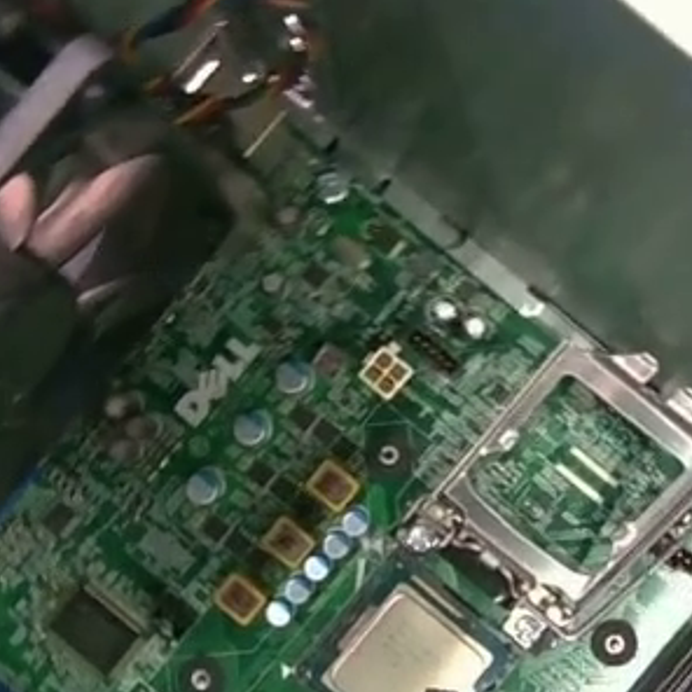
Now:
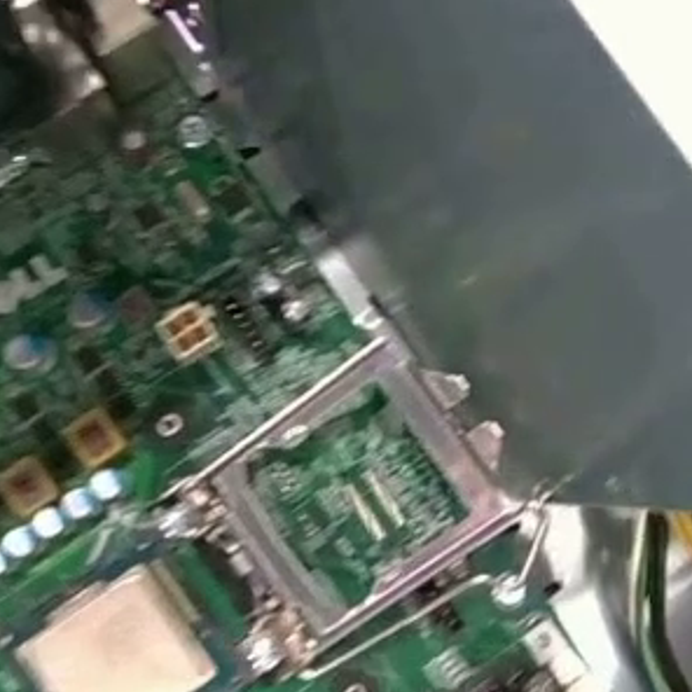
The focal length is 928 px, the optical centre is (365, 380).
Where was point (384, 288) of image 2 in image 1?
[537, 276]
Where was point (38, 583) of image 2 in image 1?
[318, 618]
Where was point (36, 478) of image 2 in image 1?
[293, 534]
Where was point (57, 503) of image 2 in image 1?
[318, 550]
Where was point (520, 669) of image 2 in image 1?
out of view
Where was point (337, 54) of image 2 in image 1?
[494, 129]
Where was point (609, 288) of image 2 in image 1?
out of view
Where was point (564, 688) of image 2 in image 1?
out of view
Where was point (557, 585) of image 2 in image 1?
out of view
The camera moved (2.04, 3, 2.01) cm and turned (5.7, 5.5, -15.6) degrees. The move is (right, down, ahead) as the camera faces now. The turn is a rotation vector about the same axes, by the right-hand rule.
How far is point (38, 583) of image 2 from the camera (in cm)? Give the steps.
In image 1: (318, 618)
Lens distortion: small
Corrected for the turn = (318, 618) rotated by (-5.7, -5.5, 15.6) degrees = (148, 687)
Disparity in x = 148 - 38 = 110 px
Pixels from centre = 148 - 365 = -217 px
Depth = (focal length * move right - pixels from centre * move ahead) / disparity = (928 * 2.04 - (-217) * 2.01) / 110 = (1893.12 - (-436.17)) / 110 = 2329.29 / 110 = 21.2 cm
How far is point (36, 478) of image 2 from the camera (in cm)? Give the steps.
In image 1: (293, 534)
Lens distortion: small
Corrected for the turn = (293, 534) rotated by (-5.7, -5.5, 15.6) degrees = (148, 594)
Disparity in y = 594 - 478 = 116 px
Pixels from centre = 594 - 380 = 214 px
Depth = (focal length * move down - pixels from centre * move ahead) / disparity = (928 * 3 - 214 * 2.01) / 116 = (2784 - 430.14) / 116 = 2353.86 / 116 = 20.3 cm
